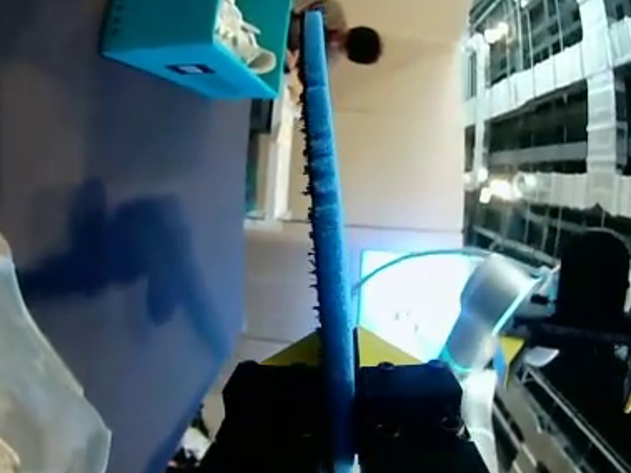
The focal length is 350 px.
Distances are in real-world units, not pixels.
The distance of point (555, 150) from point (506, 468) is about 21.1 feet.
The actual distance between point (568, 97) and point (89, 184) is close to 21.3 feet.
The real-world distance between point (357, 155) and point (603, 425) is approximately 18.5 feet.
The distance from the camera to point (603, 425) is 11.5 feet.
